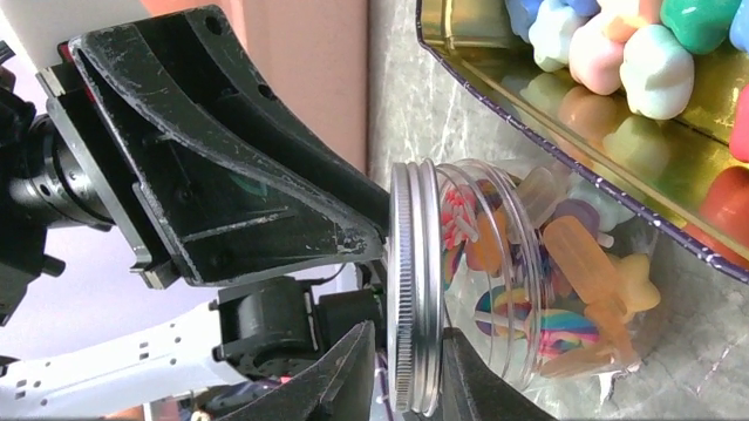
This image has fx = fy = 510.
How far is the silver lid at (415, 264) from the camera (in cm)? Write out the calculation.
Actual span: about 6.8 cm
Endpoints: (415, 164), (415, 411)
Apparent span = 411 - 164 = 247 px
Distance from the camera = focal length * actual span / apparent span = 510 * 6.8 / 247 = 14.0 cm
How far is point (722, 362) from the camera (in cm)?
14.4
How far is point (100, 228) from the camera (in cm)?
24.3
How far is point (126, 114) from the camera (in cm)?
17.8
